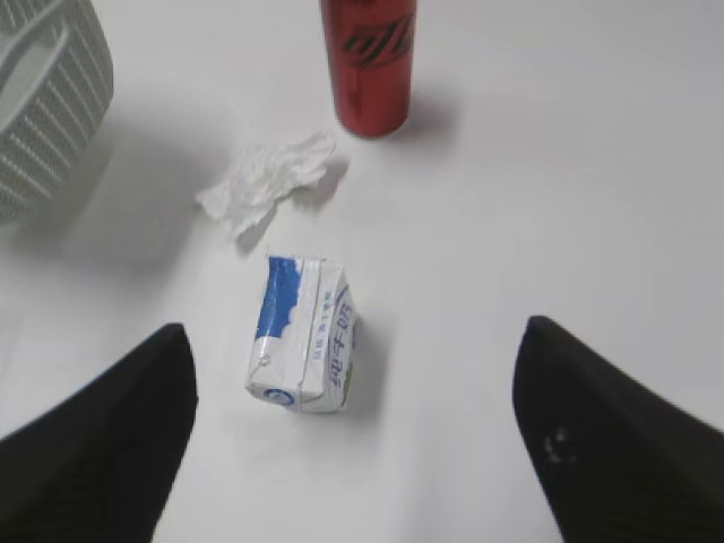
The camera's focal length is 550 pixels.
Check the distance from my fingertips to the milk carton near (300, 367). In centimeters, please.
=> about 12.8 cm
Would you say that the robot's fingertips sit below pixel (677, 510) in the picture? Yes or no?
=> no
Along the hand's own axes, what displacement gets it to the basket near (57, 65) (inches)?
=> left: 5.8 in, up: 1.7 in, forward: 7.8 in
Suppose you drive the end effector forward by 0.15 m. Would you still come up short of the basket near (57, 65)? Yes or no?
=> yes
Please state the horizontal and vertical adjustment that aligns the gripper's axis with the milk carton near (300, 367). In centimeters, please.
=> left: 2.4 cm, down: 7.4 cm
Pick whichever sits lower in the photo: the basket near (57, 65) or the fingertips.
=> the fingertips
